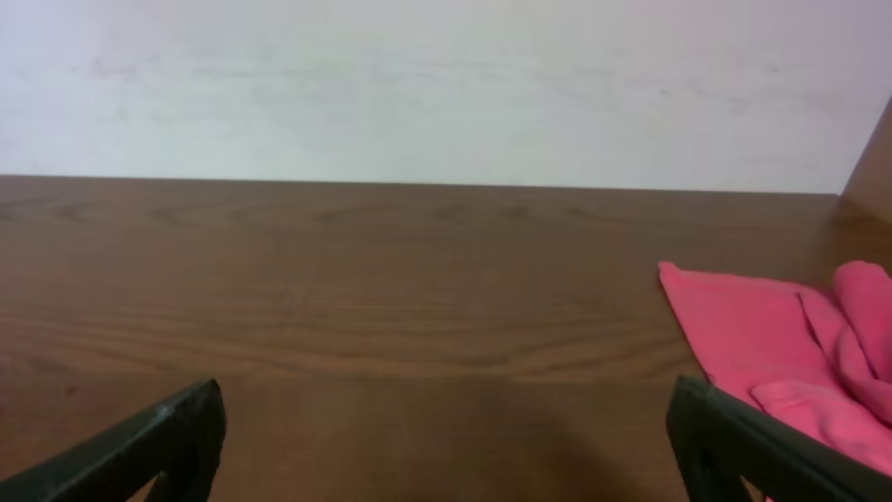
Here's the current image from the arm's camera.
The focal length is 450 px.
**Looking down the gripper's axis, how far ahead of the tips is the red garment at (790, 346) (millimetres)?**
212

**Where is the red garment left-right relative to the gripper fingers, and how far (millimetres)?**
right: 267

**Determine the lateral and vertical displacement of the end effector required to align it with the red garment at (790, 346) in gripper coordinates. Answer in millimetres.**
right: 267 / down: 140

